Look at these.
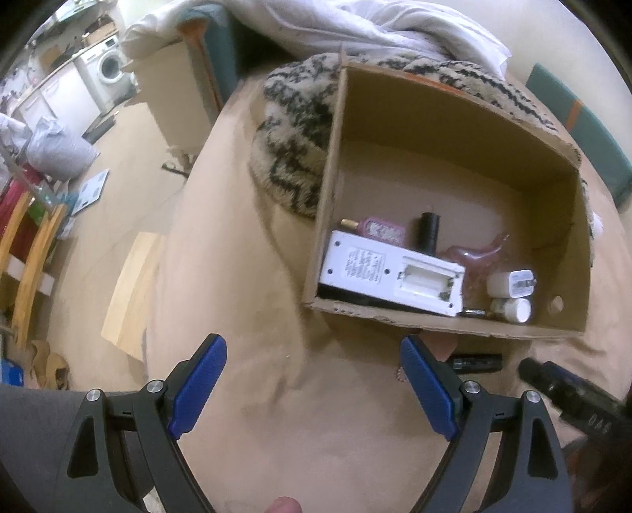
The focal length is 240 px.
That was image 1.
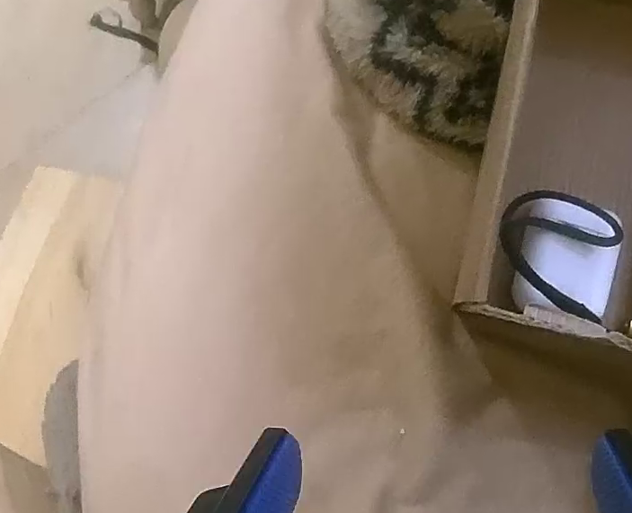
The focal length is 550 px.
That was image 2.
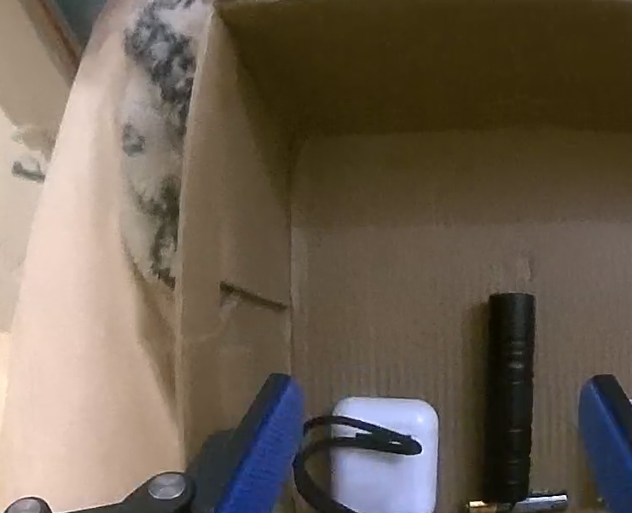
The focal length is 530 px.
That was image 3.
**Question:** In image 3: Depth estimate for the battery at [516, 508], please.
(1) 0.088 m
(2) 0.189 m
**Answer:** 2

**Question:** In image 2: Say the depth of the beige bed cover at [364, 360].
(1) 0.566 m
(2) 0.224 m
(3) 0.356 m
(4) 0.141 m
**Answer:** 2

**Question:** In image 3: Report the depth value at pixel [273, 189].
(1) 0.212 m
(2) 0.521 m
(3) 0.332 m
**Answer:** 1

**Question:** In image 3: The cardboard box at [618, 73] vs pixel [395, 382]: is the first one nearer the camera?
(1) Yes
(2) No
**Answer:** 1

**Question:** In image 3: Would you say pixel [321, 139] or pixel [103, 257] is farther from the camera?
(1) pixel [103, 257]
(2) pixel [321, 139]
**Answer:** 1

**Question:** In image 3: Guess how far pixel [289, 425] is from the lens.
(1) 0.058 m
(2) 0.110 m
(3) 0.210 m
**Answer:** 2

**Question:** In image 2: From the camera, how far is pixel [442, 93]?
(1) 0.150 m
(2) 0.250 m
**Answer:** 2

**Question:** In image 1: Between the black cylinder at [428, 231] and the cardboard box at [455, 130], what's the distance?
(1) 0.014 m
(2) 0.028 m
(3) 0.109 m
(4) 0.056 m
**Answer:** 3

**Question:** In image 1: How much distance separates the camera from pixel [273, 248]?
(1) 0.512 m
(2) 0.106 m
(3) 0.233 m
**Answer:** 3

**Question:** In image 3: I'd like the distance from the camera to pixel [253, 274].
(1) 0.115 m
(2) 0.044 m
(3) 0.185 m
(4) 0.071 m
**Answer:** 3

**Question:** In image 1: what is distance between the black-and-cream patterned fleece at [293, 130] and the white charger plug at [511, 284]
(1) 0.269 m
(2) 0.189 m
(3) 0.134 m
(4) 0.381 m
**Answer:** 1

